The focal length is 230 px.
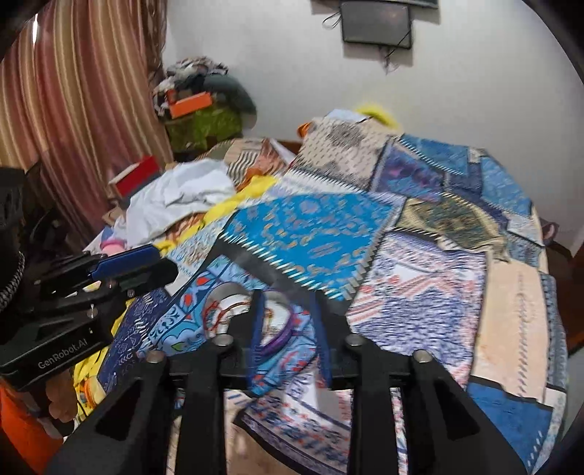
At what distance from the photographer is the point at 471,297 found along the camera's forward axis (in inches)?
7.31

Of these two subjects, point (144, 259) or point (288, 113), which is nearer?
point (144, 259)

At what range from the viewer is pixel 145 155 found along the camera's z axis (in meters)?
1.433

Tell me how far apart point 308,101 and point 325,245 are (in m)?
1.381

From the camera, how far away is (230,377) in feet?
0.206

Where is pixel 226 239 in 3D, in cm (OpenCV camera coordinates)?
(-9.0, -0.4, 34.2)

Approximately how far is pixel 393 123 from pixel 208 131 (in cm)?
121.5

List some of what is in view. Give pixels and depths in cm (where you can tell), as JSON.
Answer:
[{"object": "tin", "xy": [228, 305], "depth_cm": 24.5}, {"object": "striped curtain", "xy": [73, 110]}]

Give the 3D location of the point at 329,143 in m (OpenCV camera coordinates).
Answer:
(0.121, -0.266, 0.566)

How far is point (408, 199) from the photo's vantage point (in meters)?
0.410

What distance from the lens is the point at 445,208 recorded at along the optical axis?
367 millimetres

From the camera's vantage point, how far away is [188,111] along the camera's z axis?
1199mm

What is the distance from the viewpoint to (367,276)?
274 millimetres

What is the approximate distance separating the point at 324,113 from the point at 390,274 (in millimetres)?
1396

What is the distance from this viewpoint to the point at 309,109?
1.352 m

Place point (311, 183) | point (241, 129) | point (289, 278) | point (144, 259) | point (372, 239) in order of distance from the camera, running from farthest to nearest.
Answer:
point (241, 129)
point (311, 183)
point (372, 239)
point (289, 278)
point (144, 259)

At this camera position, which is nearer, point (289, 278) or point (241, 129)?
point (289, 278)

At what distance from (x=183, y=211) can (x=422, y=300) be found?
0.673 metres
